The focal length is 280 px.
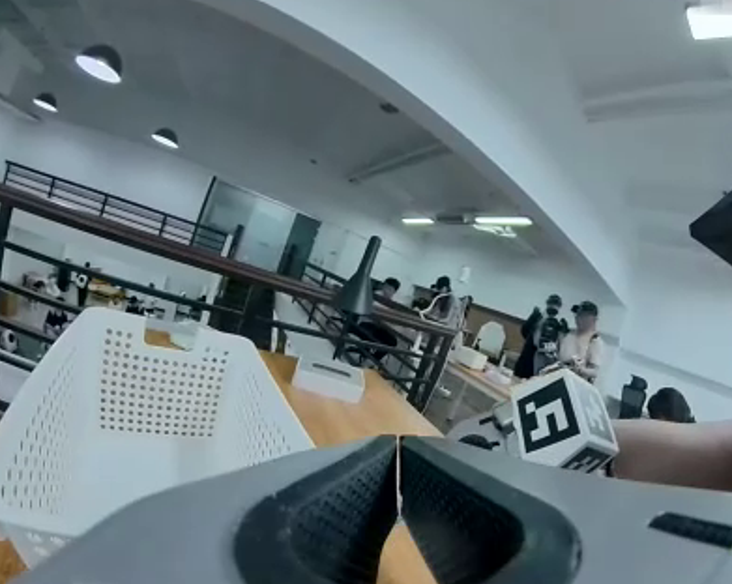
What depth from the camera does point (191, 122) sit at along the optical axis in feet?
14.806

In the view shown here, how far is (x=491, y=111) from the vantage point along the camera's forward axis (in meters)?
1.588

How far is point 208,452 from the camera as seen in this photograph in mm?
420

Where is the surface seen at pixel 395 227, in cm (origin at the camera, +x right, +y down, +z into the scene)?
(67.5, -149.0, 636.4)

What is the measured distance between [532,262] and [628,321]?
6.445 feet

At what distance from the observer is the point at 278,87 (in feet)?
11.969

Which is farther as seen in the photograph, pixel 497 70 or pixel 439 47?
pixel 497 70

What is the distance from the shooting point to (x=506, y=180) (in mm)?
1787

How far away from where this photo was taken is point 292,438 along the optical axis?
27.0 cm

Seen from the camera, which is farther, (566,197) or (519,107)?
(566,197)

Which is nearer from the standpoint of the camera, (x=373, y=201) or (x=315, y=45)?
(x=315, y=45)

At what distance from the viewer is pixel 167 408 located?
15.50 inches

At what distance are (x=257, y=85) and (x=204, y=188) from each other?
2.536m

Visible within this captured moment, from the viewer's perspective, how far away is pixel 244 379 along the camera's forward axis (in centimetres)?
41.2

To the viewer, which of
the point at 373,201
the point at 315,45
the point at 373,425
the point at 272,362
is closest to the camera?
the point at 373,425

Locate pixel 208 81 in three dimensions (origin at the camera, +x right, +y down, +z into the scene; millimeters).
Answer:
(-2610, -3396, 3710)

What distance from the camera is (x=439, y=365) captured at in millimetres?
1868

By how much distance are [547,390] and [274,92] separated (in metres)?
5.074

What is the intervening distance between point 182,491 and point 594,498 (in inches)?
4.05

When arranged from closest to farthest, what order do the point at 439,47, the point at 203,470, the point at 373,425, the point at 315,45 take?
the point at 203,470 → the point at 373,425 → the point at 315,45 → the point at 439,47

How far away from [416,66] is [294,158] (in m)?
4.738

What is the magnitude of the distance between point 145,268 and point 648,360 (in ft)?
27.944

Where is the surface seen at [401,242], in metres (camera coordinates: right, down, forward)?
(0.818, -1.162, 6.472)
